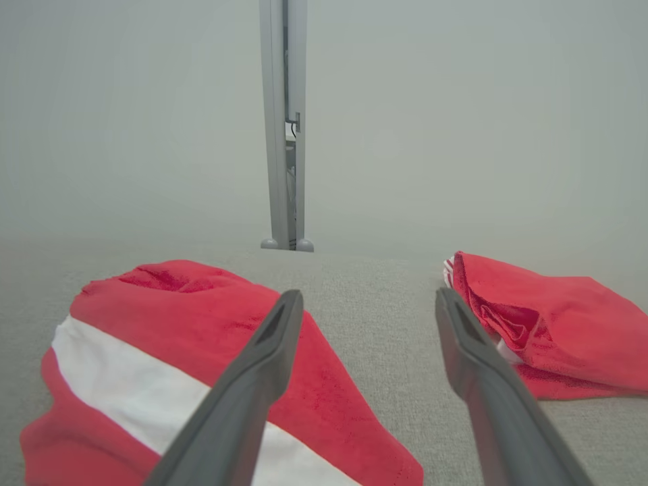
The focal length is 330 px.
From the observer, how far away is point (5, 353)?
0.251m

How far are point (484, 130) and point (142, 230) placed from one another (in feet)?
2.423

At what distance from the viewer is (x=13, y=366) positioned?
0.240 m

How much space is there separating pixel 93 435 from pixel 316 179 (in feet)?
1.959

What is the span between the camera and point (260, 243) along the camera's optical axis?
2.506 feet

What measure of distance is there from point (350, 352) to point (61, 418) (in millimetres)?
175

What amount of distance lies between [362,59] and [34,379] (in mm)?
606

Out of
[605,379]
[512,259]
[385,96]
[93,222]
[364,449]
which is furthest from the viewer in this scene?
[93,222]

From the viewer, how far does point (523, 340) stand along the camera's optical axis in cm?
22.4

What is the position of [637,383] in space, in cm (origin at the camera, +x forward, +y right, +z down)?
(21.6, 24.0, 10.7)

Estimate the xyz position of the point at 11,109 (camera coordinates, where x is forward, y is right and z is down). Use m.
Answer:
(0.697, -0.596, -0.254)

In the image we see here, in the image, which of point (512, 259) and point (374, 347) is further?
point (512, 259)

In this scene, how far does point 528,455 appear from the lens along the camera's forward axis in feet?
0.166

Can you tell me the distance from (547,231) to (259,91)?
0.640 metres

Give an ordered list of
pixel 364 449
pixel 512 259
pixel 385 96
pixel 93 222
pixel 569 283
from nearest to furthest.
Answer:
pixel 364 449, pixel 569 283, pixel 385 96, pixel 512 259, pixel 93 222

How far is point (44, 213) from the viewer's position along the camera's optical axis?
787 mm

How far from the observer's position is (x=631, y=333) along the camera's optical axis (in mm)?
247

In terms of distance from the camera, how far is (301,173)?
69.7cm

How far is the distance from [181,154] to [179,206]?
0.110m

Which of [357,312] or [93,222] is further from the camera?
[93,222]

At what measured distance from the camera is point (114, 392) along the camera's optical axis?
15.9cm

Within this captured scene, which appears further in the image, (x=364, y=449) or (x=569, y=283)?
(x=569, y=283)

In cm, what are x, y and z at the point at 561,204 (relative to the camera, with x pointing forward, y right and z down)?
(63.5, 48.6, -8.2)
